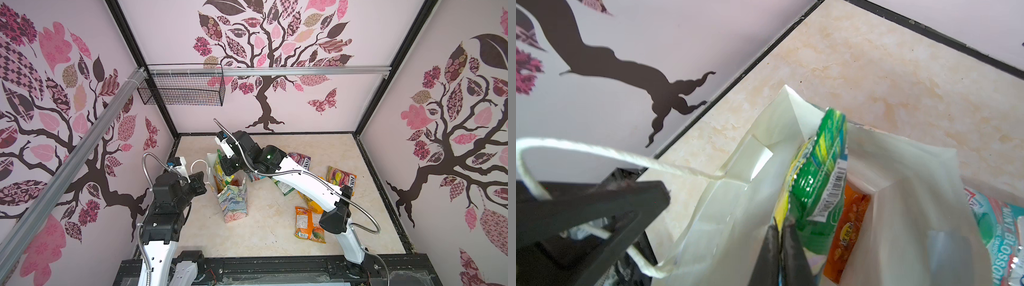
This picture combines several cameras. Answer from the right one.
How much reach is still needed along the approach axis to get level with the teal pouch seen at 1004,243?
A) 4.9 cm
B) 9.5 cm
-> B
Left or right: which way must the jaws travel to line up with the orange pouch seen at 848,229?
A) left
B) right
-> B
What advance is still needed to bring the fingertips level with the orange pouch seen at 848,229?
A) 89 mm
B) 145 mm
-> B
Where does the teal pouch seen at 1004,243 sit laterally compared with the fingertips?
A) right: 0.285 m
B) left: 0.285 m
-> A
